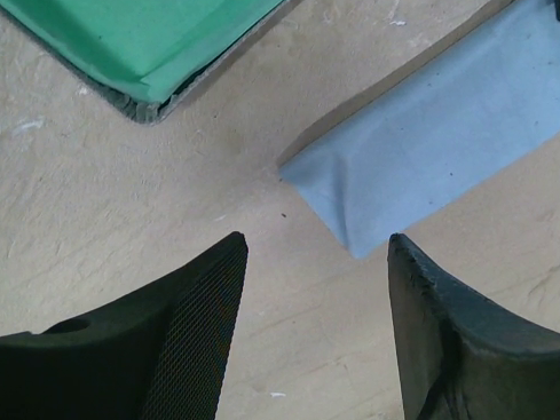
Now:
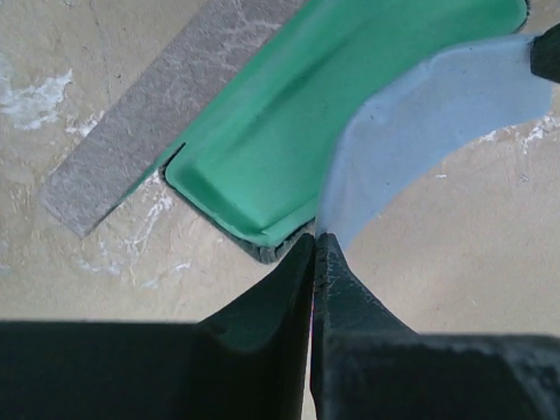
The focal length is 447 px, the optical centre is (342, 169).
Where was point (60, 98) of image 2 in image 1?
out of view
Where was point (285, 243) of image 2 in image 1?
[173, 97]
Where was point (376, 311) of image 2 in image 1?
on the gripper
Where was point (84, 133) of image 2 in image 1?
out of view
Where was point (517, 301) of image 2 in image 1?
[477, 199]
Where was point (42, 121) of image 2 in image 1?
out of view
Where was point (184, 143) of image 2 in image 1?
out of view
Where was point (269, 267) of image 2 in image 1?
[158, 134]
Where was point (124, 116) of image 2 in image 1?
out of view
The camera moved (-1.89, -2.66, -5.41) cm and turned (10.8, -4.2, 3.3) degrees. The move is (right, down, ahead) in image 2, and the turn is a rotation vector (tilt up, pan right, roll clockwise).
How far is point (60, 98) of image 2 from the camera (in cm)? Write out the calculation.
Same point in image 1: out of view, so can't triangulate
Depth by eye ≈ 18.3 cm
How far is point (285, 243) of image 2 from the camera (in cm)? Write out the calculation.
Same point in image 1: (173, 97)
Lens distortion: small
With the camera's turn undone = (173, 97) rotated by (-10.8, 4.2, -3.3) degrees = (210, 191)
Parallax in x = 210 − 285 = -75 px
Pixels from centre = 210 − 342 = -132 px
Depth = (focal length × move right − pixels from centre × move ahead) ÷ parallax = (447 × (-1.89) − (-132) × (-5.41)) ÷ (-75) = (-844.83 − 714.12) ÷ (-75) = -1558.95 ÷ (-75) = 20.8 cm
